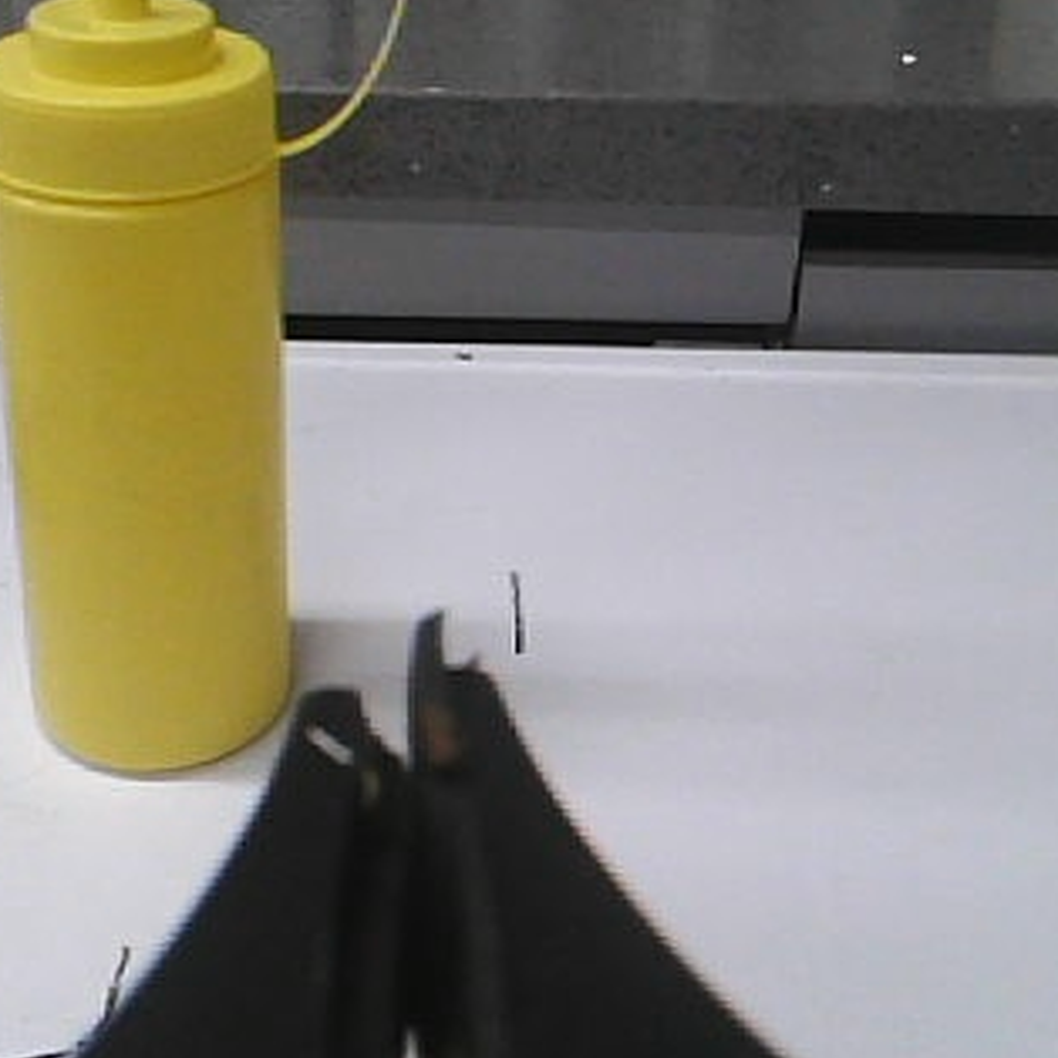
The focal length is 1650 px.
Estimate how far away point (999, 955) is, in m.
0.341
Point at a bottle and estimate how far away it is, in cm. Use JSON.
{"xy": [129, 156], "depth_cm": 32.0}
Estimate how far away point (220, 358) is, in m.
0.344
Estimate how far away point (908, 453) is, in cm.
52.9
